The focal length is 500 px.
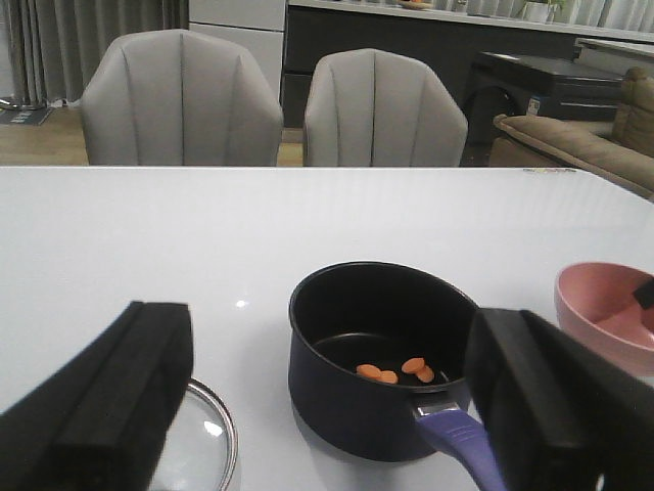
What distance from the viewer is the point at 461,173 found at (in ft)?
3.419

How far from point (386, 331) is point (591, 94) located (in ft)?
6.056

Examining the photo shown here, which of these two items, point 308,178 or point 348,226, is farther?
point 308,178

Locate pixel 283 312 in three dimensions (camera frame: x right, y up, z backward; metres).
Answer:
(-0.049, -0.098, -0.549)

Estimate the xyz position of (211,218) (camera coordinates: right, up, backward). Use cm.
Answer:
(-17.2, 0.6, -73.7)

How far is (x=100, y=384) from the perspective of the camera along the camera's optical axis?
0.076m

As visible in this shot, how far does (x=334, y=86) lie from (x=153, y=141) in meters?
0.500

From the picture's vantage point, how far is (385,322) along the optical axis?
1.679 ft

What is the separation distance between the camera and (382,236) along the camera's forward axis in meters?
0.744

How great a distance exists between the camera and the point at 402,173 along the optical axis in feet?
3.293

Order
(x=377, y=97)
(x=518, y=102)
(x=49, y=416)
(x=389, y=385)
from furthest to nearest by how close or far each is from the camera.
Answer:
1. (x=518, y=102)
2. (x=377, y=97)
3. (x=389, y=385)
4. (x=49, y=416)

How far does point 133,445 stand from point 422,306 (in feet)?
1.416

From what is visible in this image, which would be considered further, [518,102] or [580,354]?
[518,102]

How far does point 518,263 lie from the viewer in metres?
0.718

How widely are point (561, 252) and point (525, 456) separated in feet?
2.489

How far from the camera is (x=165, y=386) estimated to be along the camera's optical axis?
8.5 centimetres

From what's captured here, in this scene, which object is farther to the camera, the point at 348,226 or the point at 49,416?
the point at 348,226

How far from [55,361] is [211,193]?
403mm

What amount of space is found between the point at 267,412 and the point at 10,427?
15.07 inches

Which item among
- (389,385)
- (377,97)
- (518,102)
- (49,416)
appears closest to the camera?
(49,416)

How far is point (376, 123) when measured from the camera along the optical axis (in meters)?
1.451

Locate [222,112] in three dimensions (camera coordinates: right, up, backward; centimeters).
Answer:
(-27.8, 29.2, -132.4)

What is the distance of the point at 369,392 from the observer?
0.354m
